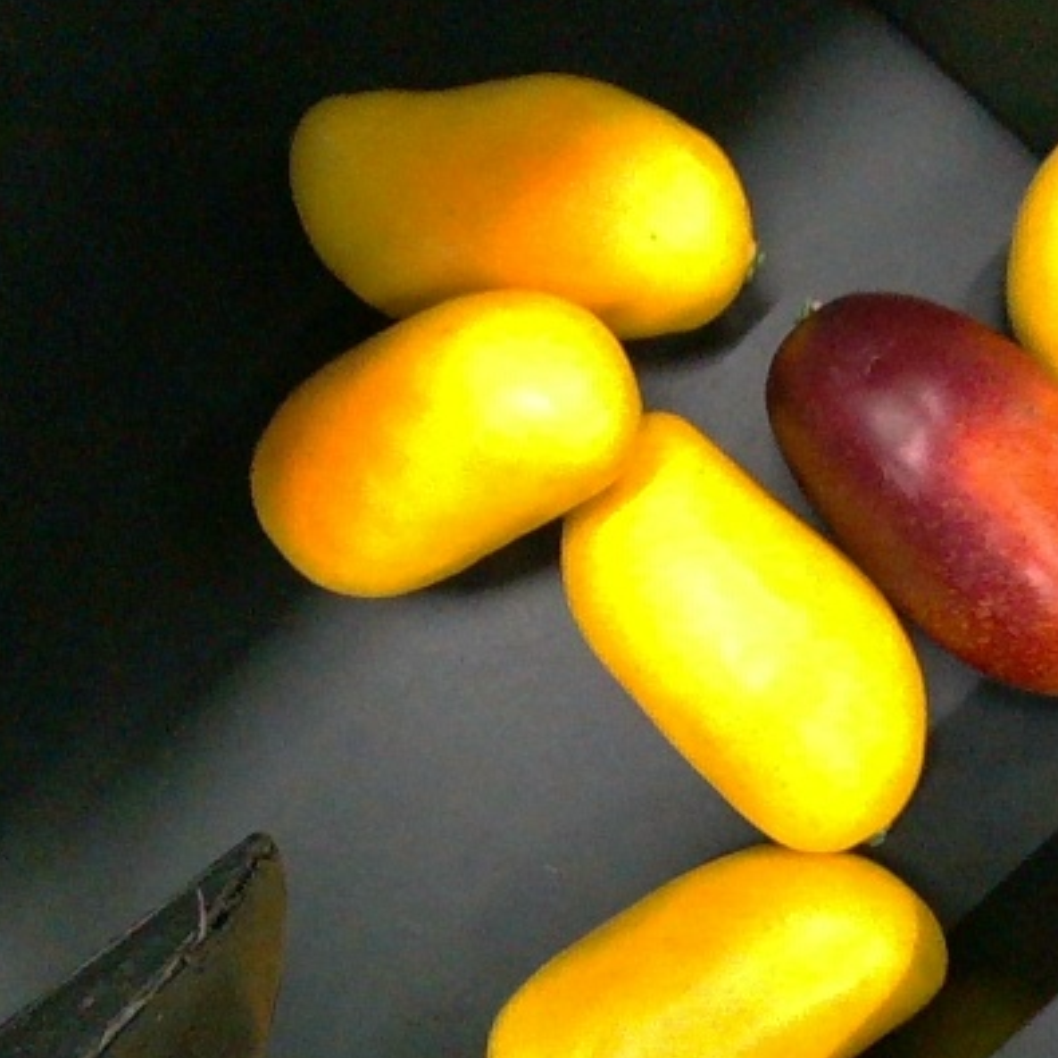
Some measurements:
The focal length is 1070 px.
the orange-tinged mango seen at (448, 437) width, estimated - 6 cm
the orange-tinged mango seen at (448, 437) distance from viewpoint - 23 cm
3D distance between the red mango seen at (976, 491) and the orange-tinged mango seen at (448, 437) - 11 cm
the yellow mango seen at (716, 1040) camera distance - 24 cm
